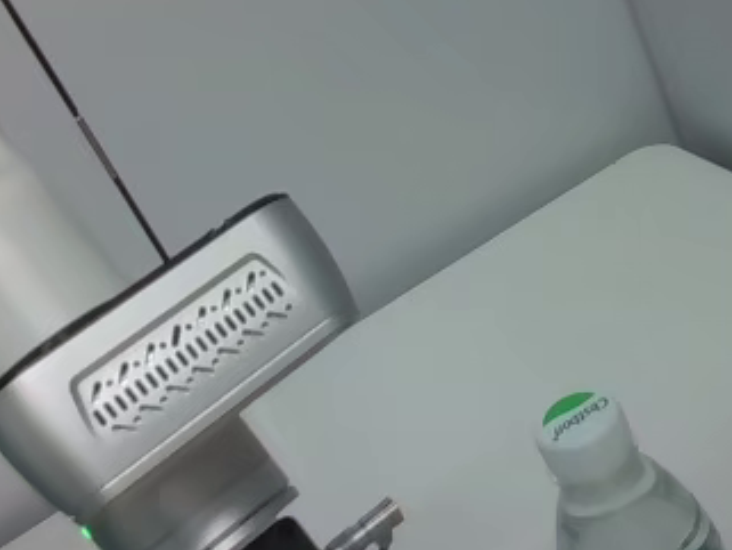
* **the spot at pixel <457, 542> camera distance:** 72.3 cm
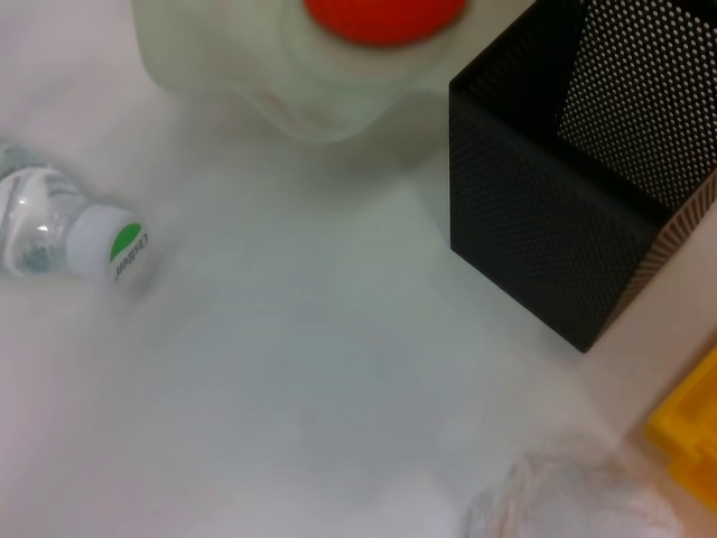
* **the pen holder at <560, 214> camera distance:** 20.1 cm
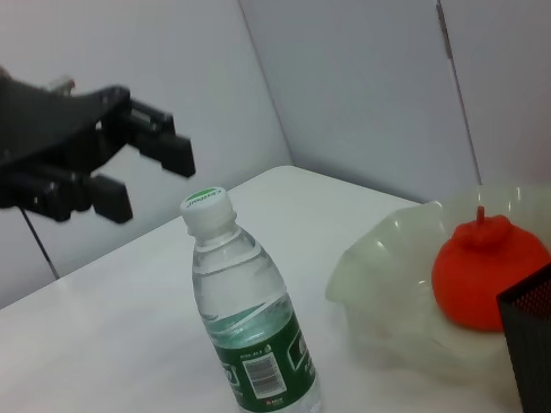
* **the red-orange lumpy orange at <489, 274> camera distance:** 49.0 cm
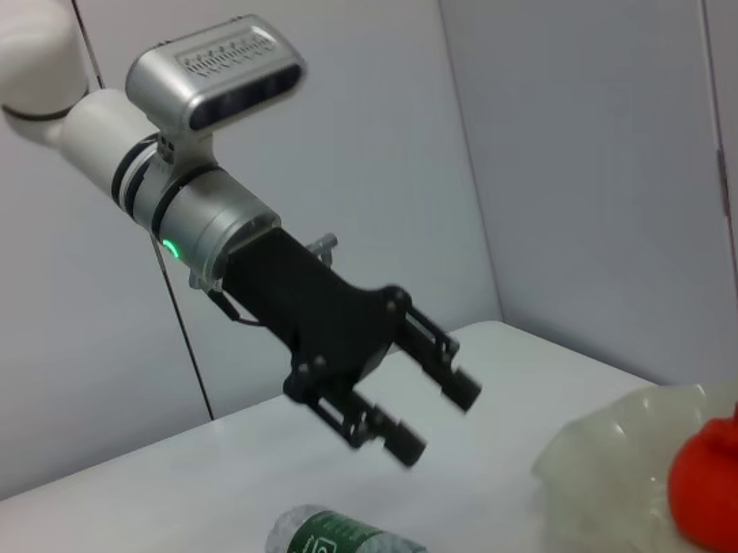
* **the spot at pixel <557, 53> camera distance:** 71.3 cm
